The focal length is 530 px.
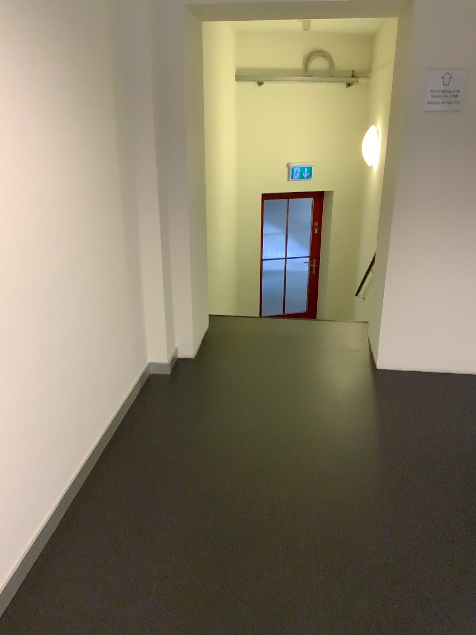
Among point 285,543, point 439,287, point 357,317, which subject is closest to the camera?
point 285,543

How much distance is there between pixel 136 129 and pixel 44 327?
4.47 ft

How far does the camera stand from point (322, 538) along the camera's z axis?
2.08m

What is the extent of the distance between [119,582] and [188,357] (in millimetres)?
1840

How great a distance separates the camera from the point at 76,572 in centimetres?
191

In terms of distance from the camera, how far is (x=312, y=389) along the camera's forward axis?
3223mm

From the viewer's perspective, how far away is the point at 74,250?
7.37 feet

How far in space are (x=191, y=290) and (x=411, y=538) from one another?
81.3 inches

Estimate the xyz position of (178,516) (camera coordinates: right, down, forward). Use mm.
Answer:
(-242, 848, 2191)

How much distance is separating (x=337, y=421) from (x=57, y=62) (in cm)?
216

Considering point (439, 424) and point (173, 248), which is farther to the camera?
point (173, 248)

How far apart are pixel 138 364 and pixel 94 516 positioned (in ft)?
3.90

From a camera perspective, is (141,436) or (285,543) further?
(141,436)

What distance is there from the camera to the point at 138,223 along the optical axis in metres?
3.06

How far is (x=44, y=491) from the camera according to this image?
2070 mm

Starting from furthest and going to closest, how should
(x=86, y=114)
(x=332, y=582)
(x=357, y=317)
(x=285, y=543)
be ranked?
(x=357, y=317)
(x=86, y=114)
(x=285, y=543)
(x=332, y=582)

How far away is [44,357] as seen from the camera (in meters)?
2.01

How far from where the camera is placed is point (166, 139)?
10.2ft

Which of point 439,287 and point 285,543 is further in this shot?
point 439,287

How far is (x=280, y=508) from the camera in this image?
2234 millimetres

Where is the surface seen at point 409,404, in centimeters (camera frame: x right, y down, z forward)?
(99, 54, 306)

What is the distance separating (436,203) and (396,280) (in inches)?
19.9

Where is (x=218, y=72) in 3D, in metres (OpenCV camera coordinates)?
(-0.18, -2.23, 4.97)
